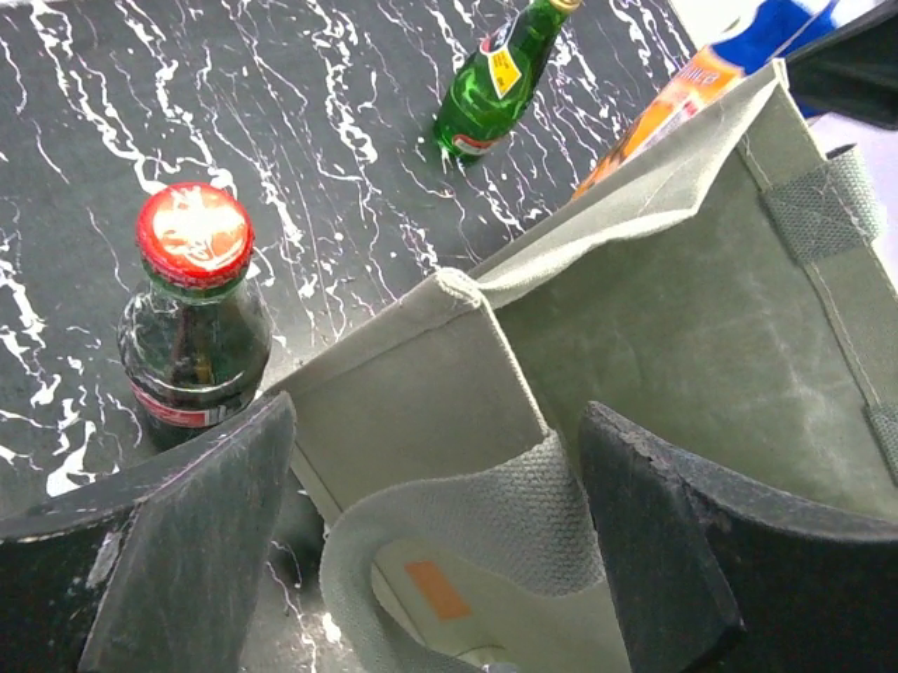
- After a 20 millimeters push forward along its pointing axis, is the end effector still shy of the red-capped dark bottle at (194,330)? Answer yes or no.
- Yes
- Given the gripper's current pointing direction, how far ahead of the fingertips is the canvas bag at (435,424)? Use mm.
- Approx. 17 millimeters
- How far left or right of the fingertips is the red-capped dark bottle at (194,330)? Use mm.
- 80 millimeters left
